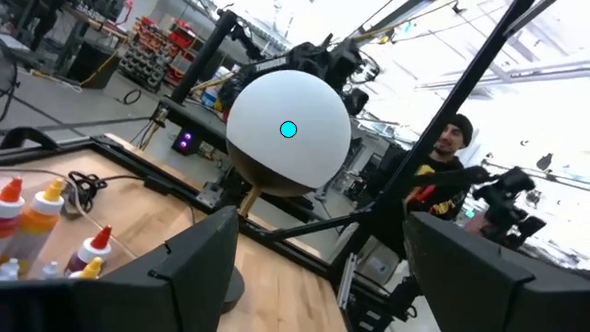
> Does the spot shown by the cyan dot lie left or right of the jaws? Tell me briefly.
Left, I think.
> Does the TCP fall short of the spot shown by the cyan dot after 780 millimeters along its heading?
no
